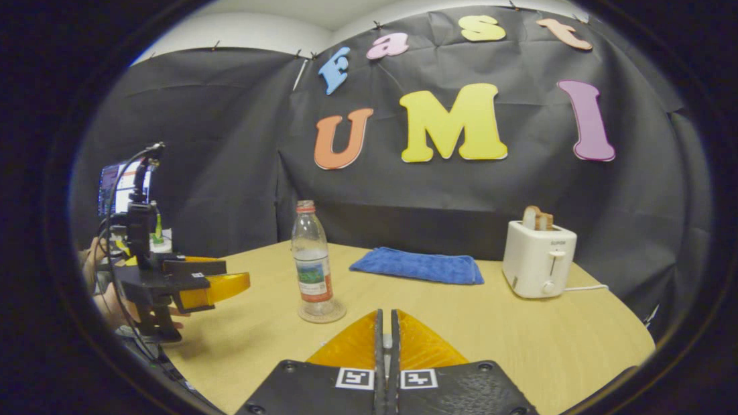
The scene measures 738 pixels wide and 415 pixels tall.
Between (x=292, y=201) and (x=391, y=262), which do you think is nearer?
(x=391, y=262)

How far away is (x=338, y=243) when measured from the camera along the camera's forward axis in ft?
2.994

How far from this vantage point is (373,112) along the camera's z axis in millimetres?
809

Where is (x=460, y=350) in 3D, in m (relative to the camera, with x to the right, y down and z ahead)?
(0.125, 0.234, 0.219)

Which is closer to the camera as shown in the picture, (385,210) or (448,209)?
(448,209)

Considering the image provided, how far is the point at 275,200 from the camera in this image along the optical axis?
109.6 centimetres

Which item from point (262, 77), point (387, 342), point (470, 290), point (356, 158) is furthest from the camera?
point (262, 77)

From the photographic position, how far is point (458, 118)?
59.9 centimetres

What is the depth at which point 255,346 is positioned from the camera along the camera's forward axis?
0.743 ft

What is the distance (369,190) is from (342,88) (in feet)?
2.080

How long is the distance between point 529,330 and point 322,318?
0.365m

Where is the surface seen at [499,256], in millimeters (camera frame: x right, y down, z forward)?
(407, 172, 562)

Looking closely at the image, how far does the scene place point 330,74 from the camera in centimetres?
97.8

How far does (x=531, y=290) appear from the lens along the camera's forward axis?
1.033ft

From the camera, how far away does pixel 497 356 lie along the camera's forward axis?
186 mm

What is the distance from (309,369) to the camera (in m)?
0.062

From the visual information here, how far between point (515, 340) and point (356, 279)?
0.406 m

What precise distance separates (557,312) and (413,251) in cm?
52.7

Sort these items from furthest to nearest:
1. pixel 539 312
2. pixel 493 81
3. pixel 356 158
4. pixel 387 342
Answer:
pixel 356 158, pixel 493 81, pixel 539 312, pixel 387 342

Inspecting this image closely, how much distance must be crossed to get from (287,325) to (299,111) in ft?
3.832

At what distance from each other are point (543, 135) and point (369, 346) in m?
0.676

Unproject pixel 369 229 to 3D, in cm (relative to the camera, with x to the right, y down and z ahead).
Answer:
(-0.1, 9.6, 81.3)

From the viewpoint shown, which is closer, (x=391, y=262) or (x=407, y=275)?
(x=407, y=275)
